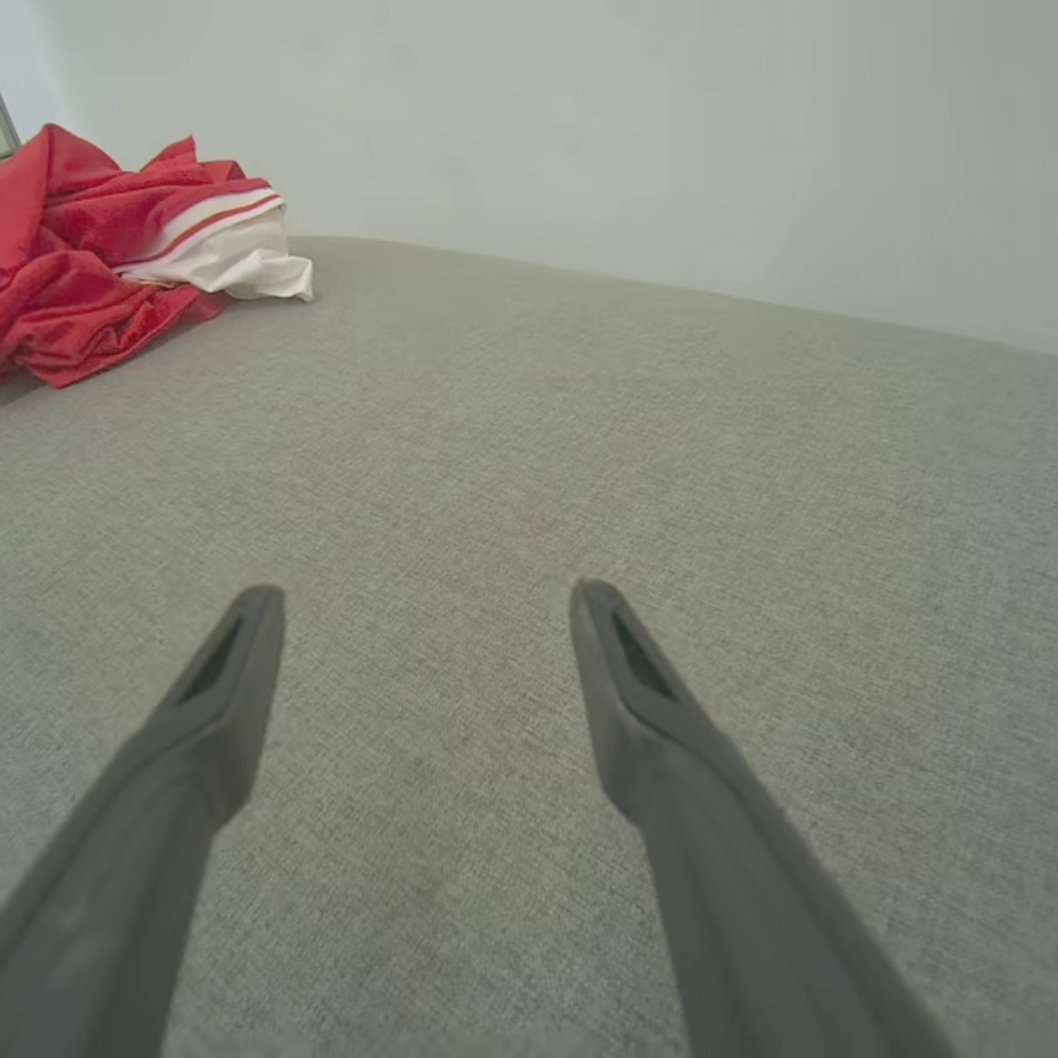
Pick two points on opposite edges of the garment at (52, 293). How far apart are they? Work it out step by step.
True span ≈ 12.8 cm
Endpoints: (4, 158), (83, 379)
Span in pixels = sqrt((83 - 4)^2 + (379 - 158)^2) = 235 px
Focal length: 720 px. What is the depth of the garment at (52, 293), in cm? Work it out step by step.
Distance from the camera = focal length * true span / span in pixels = 720 * 12.8 / 235 = 39.2 cm
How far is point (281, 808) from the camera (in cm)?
18.1
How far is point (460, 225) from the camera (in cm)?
67.6
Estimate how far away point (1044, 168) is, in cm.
39.4
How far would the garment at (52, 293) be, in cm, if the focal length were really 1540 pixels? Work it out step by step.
Distance from the camera = focal length * true span / span in pixels = 1540 * 12.8 / 235 = 83.9 cm
